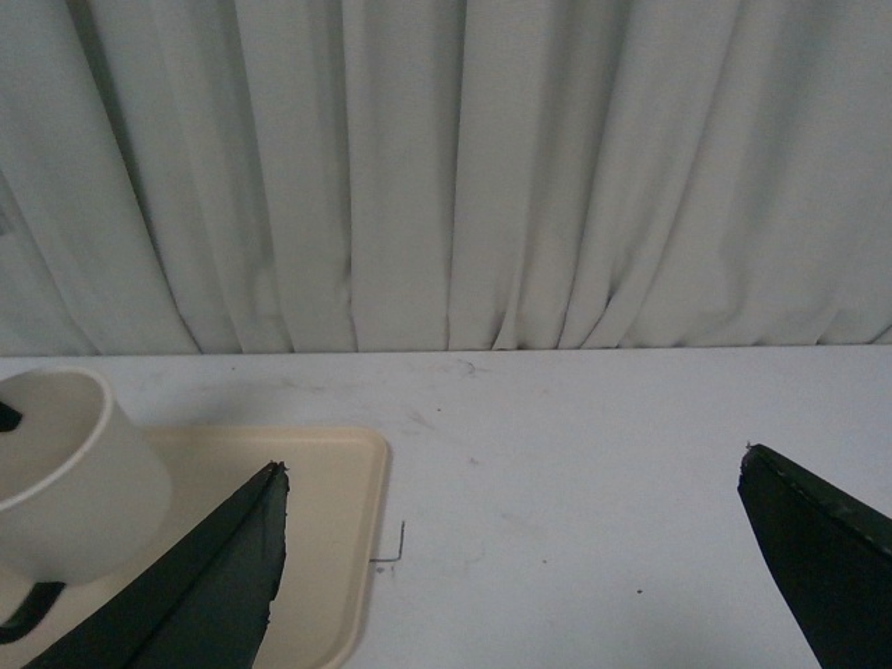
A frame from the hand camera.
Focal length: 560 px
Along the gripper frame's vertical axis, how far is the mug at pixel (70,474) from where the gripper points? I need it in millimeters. Down 131 mm
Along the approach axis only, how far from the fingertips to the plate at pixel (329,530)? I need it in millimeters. 206 mm
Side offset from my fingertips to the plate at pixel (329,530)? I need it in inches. Left 3.7 in
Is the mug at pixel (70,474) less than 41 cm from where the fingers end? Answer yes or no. Yes
